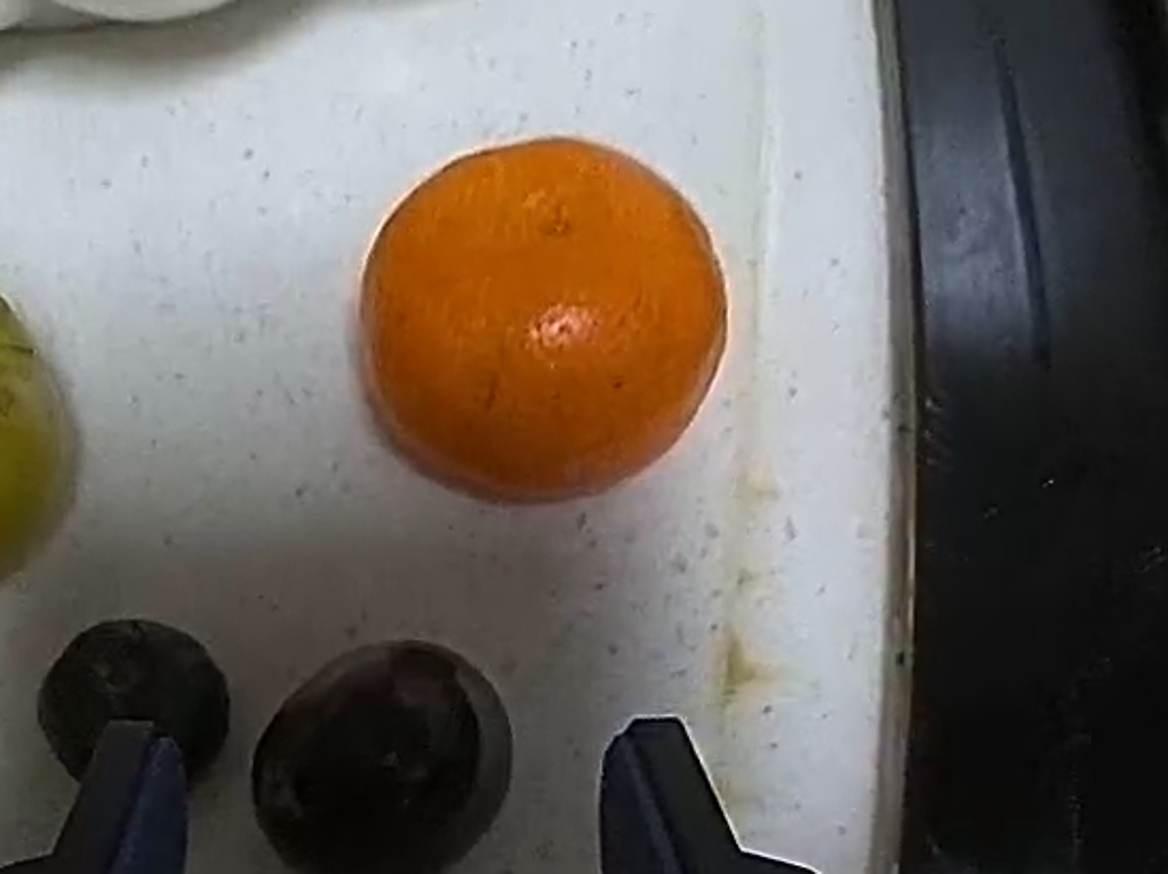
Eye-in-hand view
I'm curious, which is larger in real life, the bright orange mandarin or the dark plum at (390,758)?
A. the dark plum B. the bright orange mandarin
B.
To drag the dark plum across to the bright orange mandarin, does it go up or down in the image?
A. down B. up
B.
Should the dark plum be moved right or left so that it lands in the horizontal middle of the photo?
A. right B. left
A.
